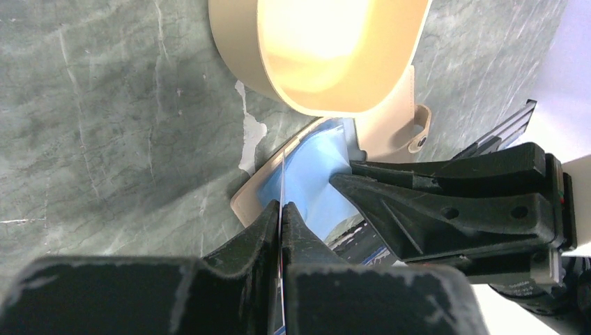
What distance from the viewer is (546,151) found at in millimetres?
618

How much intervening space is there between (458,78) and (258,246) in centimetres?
31.2

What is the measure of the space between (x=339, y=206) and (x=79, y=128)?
0.179 meters

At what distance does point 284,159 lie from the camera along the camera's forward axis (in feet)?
0.615

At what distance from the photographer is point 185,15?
12.0cm

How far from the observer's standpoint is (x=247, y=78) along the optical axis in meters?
0.124

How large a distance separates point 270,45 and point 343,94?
0.046 m

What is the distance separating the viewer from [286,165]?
0.189 metres

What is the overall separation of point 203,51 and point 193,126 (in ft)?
0.111

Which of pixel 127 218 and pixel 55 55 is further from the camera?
pixel 127 218

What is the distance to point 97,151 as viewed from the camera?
119mm

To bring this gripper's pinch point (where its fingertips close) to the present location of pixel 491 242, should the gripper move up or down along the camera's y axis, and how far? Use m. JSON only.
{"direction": "down", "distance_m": 0.022}

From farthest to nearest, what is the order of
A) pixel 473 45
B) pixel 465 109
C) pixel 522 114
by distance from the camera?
pixel 522 114, pixel 465 109, pixel 473 45

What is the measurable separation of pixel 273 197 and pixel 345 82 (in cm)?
8.2

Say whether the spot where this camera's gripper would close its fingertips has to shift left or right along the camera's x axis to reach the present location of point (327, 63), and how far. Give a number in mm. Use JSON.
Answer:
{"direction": "right", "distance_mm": 25}

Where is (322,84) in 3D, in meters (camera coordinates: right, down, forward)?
(0.016, -0.048, 0.171)

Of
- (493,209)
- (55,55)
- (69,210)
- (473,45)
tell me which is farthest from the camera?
(473,45)

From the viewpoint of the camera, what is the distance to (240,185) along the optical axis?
17.6 cm

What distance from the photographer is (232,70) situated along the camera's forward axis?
5.12 inches

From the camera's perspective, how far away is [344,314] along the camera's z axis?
3.0 cm

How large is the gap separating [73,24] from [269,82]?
6.7 cm

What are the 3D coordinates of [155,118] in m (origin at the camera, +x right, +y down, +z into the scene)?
(-0.060, -0.022, 0.129)

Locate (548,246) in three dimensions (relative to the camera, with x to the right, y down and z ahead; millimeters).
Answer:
(127, 39, 148)

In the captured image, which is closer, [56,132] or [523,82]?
[56,132]

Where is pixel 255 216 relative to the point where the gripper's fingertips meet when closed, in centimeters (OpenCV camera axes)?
(-1.9, 1.2, 4.4)

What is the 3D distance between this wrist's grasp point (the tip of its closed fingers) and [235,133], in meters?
0.045

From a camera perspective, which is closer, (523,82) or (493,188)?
(493,188)
